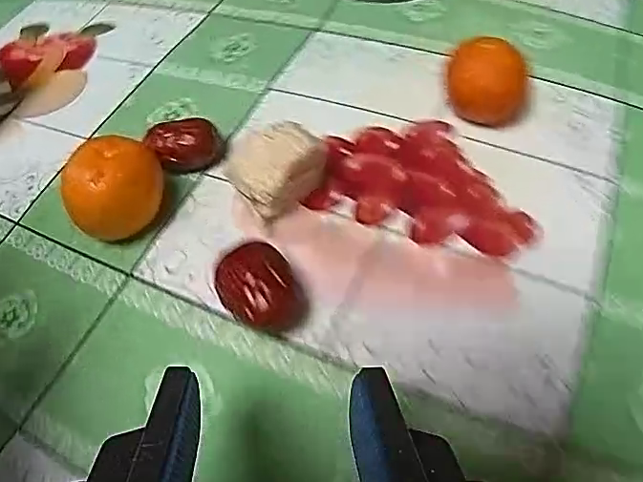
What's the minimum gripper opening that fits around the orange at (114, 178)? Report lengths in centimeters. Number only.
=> 3.3
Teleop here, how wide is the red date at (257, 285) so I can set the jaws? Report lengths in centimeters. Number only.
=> 2.1
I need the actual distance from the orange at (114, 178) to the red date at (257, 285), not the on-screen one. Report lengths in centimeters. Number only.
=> 5.8
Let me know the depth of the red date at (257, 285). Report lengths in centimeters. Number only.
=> 15.7
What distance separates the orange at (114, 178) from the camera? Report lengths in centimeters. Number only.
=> 17.6
